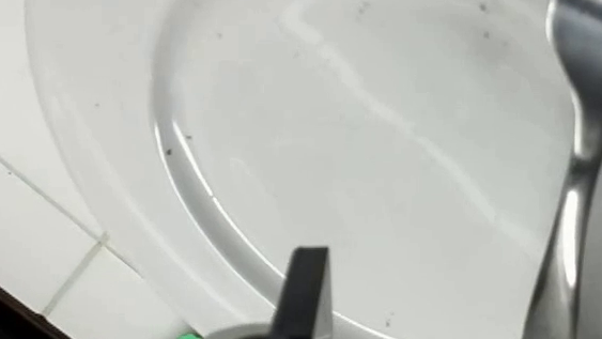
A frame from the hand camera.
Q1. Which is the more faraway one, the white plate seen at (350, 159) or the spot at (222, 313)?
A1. That's the spot at (222, 313).

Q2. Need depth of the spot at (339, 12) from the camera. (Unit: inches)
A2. Looks like 7.1 inches.

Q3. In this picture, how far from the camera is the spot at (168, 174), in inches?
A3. Around 9.8 inches.

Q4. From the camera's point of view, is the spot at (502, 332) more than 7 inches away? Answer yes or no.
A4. yes

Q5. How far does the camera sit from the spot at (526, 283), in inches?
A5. Somewhere near 8.2 inches.

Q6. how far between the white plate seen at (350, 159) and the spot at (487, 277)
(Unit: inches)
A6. Around 2.0 inches.

